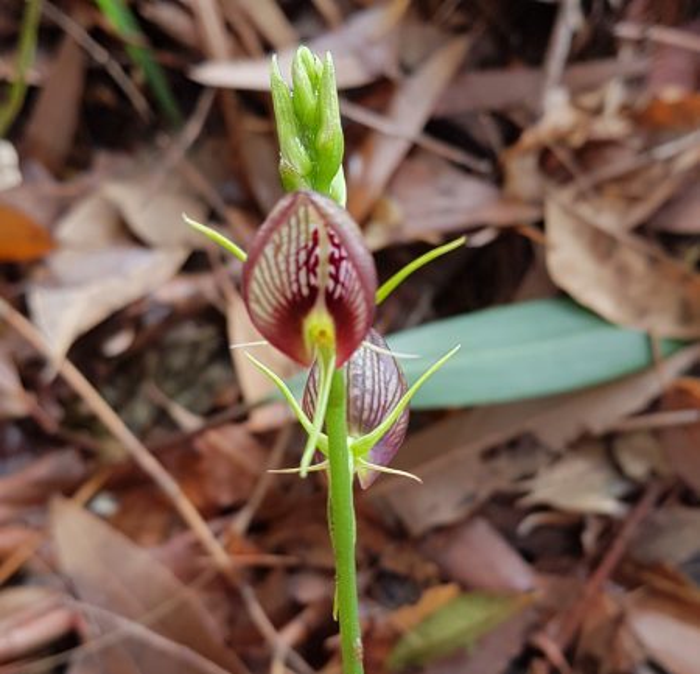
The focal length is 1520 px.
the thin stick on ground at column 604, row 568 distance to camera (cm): 34.7
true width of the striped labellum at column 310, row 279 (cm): 2.0
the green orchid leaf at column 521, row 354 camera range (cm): 34.9
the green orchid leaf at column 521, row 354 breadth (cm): 2.2
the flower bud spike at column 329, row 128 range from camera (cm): 23.1
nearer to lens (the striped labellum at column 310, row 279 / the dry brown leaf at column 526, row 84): striped labellum
